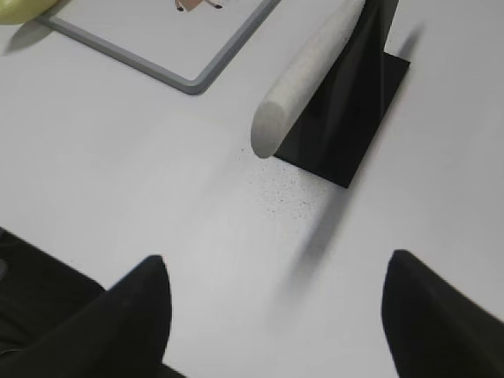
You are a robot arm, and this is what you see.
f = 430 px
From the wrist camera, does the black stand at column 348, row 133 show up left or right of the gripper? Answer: right
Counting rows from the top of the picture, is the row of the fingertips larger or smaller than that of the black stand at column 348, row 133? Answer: larger
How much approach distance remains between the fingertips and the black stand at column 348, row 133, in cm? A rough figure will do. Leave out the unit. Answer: 27
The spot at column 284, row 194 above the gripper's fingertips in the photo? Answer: yes
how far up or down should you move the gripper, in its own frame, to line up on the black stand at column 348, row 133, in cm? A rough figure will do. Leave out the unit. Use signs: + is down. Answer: 4
